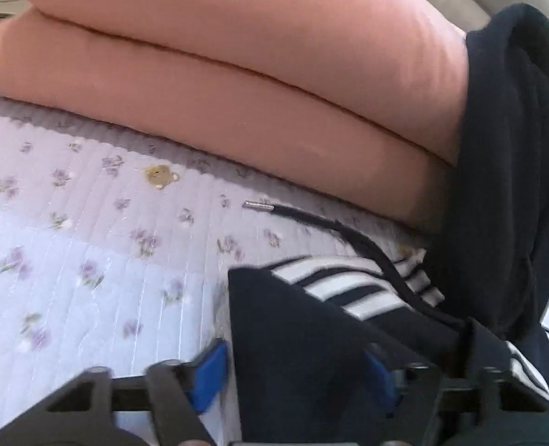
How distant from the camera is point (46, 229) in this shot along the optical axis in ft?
0.425

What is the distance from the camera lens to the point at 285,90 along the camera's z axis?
19.4 centimetres

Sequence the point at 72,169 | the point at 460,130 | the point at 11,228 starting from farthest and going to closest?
the point at 460,130 > the point at 72,169 > the point at 11,228

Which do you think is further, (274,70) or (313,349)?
(274,70)

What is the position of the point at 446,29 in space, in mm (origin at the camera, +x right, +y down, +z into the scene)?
(115, -139, 185)

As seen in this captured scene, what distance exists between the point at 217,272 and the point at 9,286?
0.322 feet

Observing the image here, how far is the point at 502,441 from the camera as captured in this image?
4.7 centimetres

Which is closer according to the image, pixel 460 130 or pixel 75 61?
pixel 75 61

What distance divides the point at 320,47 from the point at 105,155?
0.137 meters

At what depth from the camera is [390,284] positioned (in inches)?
8.16

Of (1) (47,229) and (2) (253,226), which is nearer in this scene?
(1) (47,229)

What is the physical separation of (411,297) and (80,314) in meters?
0.197

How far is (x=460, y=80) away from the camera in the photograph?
0.191m

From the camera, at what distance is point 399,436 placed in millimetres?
56

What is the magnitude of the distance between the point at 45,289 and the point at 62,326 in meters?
0.018

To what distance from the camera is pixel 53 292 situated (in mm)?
115

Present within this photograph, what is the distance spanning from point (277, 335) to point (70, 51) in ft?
0.644

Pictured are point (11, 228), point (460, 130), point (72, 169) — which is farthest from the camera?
point (460, 130)

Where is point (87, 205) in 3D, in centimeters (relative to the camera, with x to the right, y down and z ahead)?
(-9.2, -1.0, 14.9)

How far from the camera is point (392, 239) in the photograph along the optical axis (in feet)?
0.846

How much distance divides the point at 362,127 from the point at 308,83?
4.8 centimetres

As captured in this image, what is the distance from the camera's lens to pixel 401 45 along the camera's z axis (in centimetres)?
17.5

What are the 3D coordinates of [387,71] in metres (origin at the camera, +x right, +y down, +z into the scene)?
(0.067, -0.095, 0.186)
